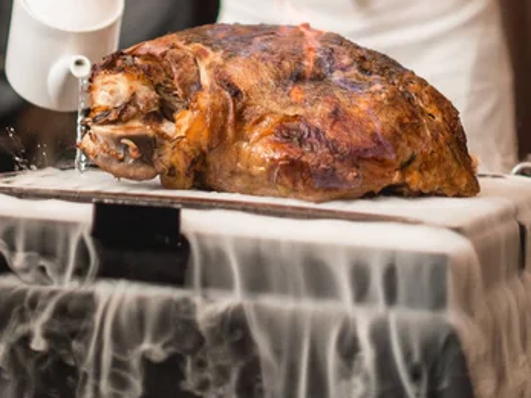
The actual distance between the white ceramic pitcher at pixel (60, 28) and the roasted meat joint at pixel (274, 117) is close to 0.32 m.
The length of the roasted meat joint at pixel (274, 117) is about 0.35 m.
